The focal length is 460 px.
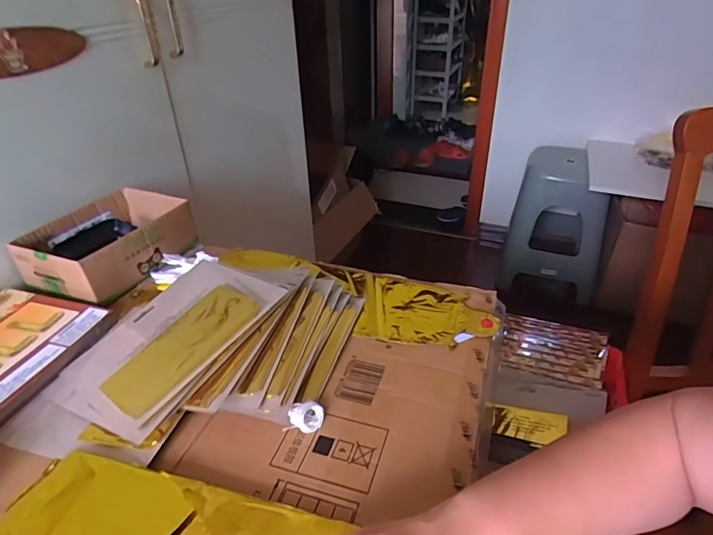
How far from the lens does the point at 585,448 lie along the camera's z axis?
0.33 meters

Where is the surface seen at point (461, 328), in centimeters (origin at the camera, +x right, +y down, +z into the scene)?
(12.8, 7.4, 55.0)

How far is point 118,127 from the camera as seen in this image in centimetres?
81.7

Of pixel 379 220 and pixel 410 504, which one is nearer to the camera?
pixel 410 504

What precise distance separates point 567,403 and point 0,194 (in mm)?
1024

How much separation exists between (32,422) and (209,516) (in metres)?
0.22

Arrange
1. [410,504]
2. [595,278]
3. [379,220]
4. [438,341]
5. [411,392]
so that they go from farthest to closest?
[379,220] > [595,278] > [438,341] > [411,392] > [410,504]

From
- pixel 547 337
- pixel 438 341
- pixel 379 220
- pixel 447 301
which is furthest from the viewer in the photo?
pixel 379 220

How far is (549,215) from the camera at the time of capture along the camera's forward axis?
2.20 m

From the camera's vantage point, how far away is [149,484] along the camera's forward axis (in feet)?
1.27

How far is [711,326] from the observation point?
80.0cm

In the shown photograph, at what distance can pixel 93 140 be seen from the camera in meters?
0.81

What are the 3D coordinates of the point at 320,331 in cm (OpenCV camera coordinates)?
(-3.8, 7.1, 51.9)

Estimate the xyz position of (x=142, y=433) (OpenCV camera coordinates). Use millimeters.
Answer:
(-182, 143, 411)

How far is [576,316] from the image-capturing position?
2120 millimetres

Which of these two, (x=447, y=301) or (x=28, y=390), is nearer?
(x=28, y=390)

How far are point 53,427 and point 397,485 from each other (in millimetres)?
329

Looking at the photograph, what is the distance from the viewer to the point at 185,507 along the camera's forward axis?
1.216ft

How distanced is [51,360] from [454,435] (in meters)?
0.42

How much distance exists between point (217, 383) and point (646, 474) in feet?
1.23

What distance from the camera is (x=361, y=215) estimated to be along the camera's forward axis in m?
2.10

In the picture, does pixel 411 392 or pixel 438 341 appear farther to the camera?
pixel 438 341

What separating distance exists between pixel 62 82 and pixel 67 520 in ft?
2.15
